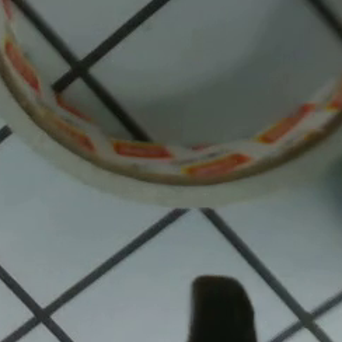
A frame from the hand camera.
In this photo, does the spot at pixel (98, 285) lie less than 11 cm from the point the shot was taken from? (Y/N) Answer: N.
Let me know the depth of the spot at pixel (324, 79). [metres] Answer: About 0.190 m.
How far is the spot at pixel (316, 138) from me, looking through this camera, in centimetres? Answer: About 17.2 cm.
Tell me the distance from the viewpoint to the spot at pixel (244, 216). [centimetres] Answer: About 20.1 cm.
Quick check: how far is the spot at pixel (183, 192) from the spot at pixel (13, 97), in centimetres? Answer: About 4.0 cm.
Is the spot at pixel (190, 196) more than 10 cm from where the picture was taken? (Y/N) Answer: Y.
